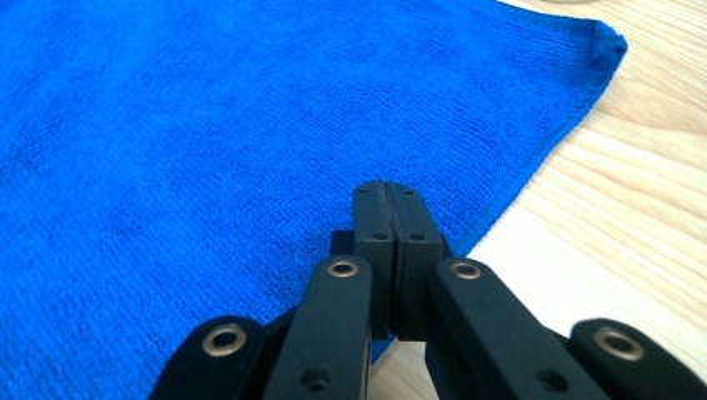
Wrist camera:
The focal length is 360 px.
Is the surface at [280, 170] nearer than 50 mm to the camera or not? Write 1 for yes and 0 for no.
0
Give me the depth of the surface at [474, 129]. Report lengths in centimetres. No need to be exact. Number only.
13
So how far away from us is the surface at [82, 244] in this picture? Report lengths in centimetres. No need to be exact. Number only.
11
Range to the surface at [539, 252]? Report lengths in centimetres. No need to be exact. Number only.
11
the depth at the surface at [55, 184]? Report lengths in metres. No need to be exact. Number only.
0.13
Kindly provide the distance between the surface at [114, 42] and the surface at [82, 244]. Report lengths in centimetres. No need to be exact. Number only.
12
